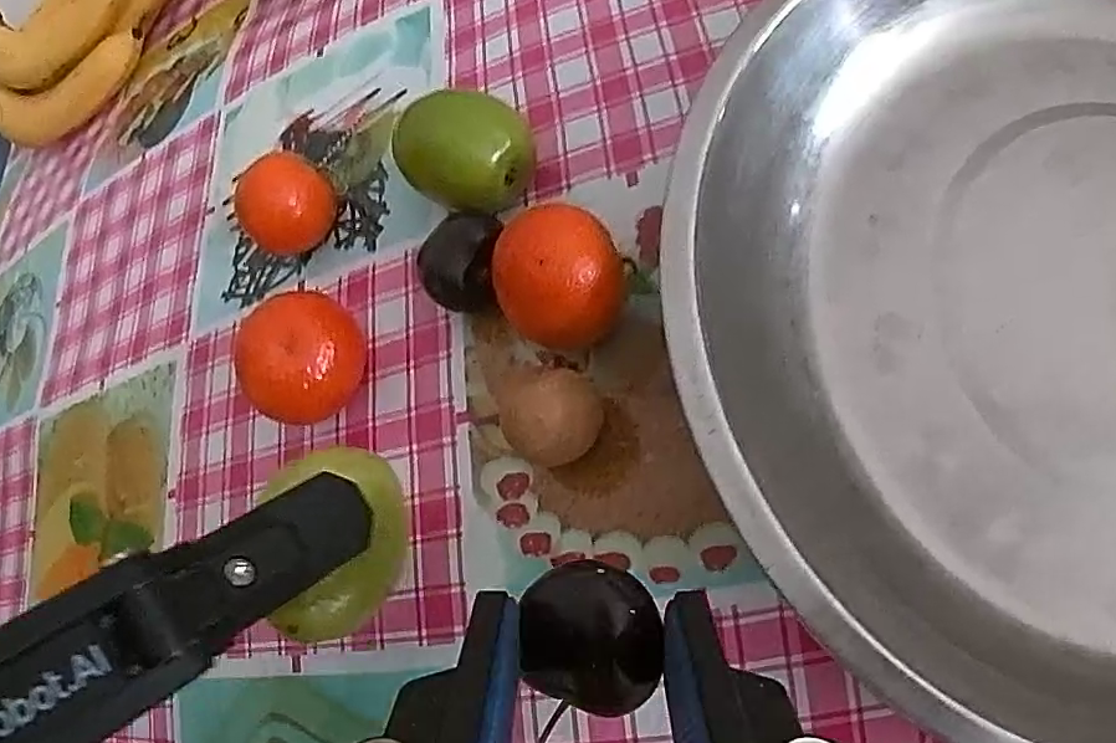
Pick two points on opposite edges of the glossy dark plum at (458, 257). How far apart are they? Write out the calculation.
Actual size: about 2.8 cm
Endpoints: (454, 311), (462, 213)
Apparent size = sqrt((462 - 454)^2 + (311 - 213)^2) = 98 px
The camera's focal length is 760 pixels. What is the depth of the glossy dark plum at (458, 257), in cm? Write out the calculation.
Depth = focal length * actual size / apparent size = 760 * 2.8 / 98 = 21.7 cm
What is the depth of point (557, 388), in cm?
17.9
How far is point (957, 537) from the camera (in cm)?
15.5
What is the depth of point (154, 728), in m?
0.229
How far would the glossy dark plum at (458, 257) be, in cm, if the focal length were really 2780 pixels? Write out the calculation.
Depth = focal length * actual size / apparent size = 2780 * 2.8 / 98 = 79.4 cm
